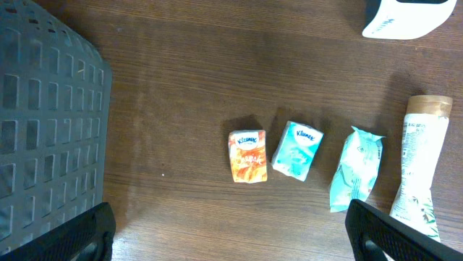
Question: Compute the real length of the teal pouch at (x=356, y=175). In cm, please. Leave out the unit.
Answer: 11.3

Question: Need the teal tissue pack at (x=301, y=138)'s length. In cm, please. Leave out the unit.
Answer: 7.8

